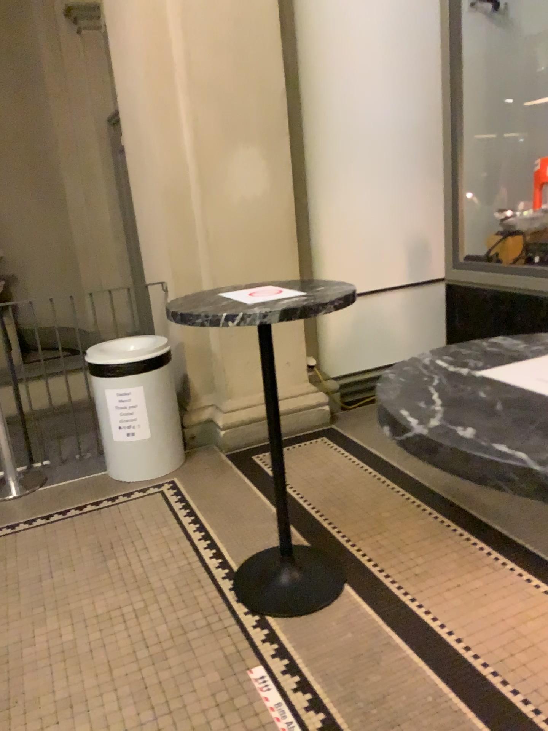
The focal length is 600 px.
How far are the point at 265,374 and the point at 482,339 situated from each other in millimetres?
1228

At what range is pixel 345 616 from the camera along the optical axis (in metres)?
2.08

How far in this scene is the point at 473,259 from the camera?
303 cm

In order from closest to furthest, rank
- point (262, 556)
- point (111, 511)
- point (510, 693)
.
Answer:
point (510, 693) → point (262, 556) → point (111, 511)

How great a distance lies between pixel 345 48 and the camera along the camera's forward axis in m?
3.74

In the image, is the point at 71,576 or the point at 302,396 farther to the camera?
the point at 302,396

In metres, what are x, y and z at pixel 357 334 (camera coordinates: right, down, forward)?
(0.59, -0.16, 4.20)

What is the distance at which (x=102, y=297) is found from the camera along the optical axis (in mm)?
3600

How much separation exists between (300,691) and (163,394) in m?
1.83

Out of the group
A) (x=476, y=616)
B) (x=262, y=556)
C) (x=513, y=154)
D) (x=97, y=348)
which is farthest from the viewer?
(x=513, y=154)

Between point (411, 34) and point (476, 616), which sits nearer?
point (476, 616)

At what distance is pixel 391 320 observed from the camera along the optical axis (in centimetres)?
428

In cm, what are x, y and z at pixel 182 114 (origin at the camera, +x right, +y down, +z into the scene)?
(-47, -128, 316)

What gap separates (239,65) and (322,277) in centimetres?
139

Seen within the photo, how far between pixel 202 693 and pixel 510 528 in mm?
1328

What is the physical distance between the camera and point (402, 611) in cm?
208

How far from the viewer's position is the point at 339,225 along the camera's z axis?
3.96 meters

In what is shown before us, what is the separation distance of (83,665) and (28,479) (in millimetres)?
1665

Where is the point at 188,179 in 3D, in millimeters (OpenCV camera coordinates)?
(-458, -963, 3258)

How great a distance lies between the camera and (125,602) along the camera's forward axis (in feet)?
7.43

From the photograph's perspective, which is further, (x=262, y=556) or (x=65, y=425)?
(x=65, y=425)

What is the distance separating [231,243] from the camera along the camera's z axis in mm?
3416

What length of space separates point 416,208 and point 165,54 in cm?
196
